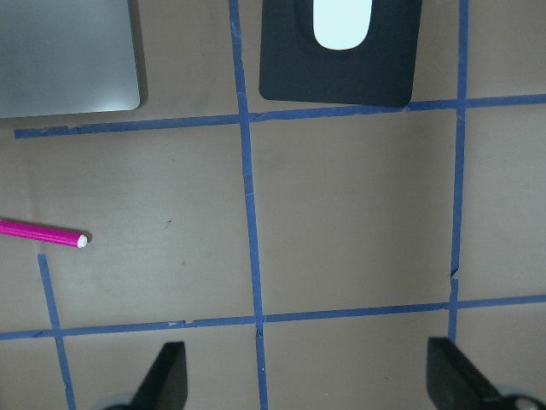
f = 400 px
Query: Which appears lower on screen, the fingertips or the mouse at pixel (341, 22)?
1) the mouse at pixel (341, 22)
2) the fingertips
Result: 2
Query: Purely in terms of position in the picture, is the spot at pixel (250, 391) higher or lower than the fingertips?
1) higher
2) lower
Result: 2
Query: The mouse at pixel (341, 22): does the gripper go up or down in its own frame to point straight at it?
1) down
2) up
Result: 2
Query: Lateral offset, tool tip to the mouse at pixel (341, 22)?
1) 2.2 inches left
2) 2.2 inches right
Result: 2
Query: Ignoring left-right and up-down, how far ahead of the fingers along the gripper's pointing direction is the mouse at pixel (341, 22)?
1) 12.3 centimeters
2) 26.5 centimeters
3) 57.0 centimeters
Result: 2
